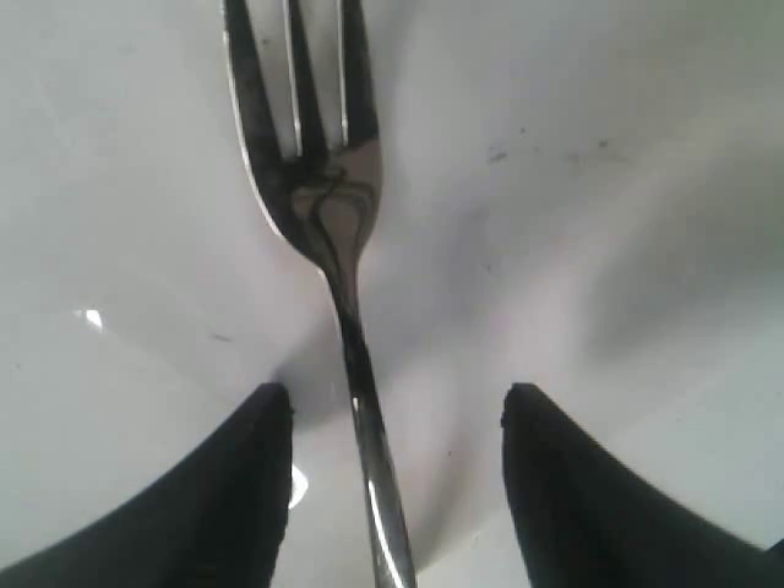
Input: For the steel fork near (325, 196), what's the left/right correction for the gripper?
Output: Probably 0.013 meters to the left.
